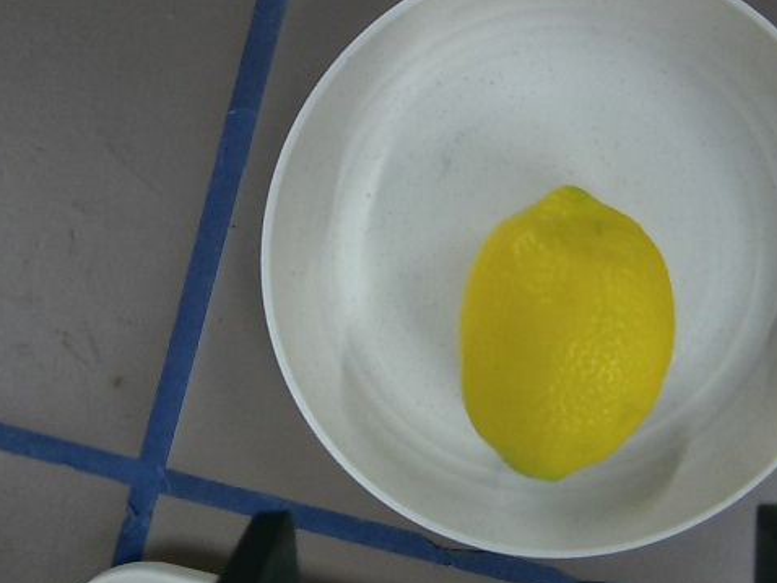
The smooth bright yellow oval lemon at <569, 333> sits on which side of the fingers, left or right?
Right, as far as I can tell.

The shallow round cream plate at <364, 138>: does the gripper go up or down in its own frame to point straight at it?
It's up in the gripper's frame.

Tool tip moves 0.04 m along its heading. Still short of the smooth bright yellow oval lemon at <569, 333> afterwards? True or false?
True

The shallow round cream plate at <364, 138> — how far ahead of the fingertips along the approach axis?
10.3 cm more.

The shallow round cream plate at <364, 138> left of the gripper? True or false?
True

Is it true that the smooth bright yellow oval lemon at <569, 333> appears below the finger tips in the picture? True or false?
False.

